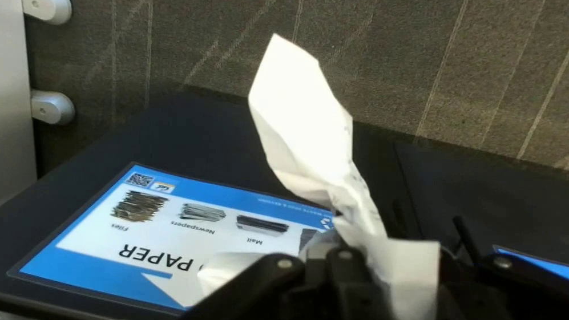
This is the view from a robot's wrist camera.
Q1. Depth difference? pixel <167, 36> vs. the tissue near <310, 124>.
A1. 75.5 centimeters

Q2. Depth difference? pixel <520, 92> vs. pixel <262, 199>.
A2. 33.3 centimeters

Q3. Depth difference? pixel <76, 46> vs. pixel <561, 196>.
A3. 17.6 centimeters

